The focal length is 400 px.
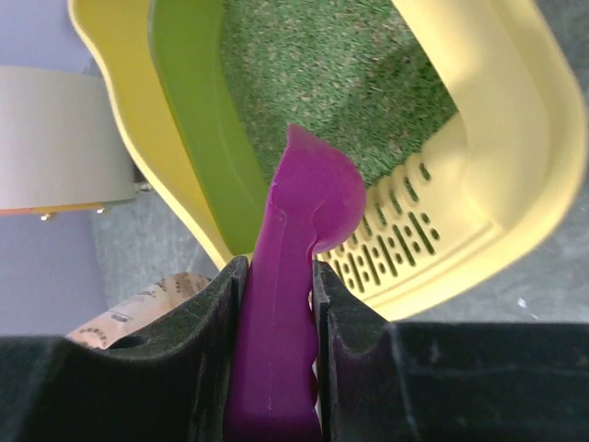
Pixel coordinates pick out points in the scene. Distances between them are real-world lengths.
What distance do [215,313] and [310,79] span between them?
0.27 meters

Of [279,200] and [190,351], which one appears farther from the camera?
[279,200]

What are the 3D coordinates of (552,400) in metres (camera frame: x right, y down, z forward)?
(0.020, 0.014, 0.030)

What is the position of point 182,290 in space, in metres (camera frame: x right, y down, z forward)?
(-0.109, 0.068, 0.391)

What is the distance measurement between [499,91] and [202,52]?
0.35 metres

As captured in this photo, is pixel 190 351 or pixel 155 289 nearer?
pixel 190 351

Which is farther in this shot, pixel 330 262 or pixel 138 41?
pixel 138 41

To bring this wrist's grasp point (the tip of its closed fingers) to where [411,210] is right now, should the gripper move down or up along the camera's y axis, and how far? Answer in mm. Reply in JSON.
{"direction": "up", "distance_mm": 24}

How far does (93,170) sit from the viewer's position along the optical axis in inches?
20.49

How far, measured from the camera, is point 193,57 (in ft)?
1.38

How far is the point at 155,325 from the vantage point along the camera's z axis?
0.09 meters

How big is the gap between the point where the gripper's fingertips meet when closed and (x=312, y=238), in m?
0.02

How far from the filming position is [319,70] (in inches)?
12.46

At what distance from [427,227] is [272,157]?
21.8 cm

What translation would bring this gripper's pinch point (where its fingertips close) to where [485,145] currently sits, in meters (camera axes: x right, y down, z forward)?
(0.084, -0.050, 0.016)

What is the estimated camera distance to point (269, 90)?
1.192 ft

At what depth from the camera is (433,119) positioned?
26.2cm

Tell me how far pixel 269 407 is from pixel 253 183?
0.32m

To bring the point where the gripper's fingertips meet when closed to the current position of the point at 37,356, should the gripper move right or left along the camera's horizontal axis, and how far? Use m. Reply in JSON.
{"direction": "left", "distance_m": 0.017}

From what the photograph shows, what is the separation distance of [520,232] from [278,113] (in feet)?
0.79

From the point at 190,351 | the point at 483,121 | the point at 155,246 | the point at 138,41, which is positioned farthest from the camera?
the point at 155,246

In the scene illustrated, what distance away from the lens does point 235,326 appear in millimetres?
107

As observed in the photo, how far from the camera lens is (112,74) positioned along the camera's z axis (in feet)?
1.09

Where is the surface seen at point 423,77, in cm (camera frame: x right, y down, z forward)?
(8.5, -9.4, 26.1)

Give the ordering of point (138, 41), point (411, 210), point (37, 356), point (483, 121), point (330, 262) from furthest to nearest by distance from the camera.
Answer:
point (138, 41), point (330, 262), point (411, 210), point (483, 121), point (37, 356)

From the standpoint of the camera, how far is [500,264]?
18.7 centimetres

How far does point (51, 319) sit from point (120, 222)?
27.0 centimetres
